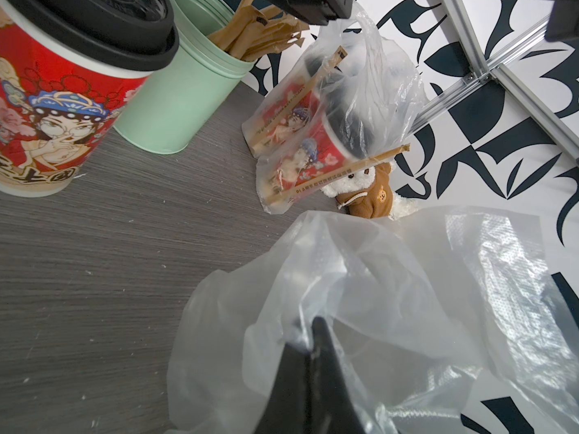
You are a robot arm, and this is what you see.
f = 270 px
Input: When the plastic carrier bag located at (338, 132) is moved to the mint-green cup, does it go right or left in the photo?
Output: left
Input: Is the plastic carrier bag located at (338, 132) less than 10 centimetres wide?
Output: No
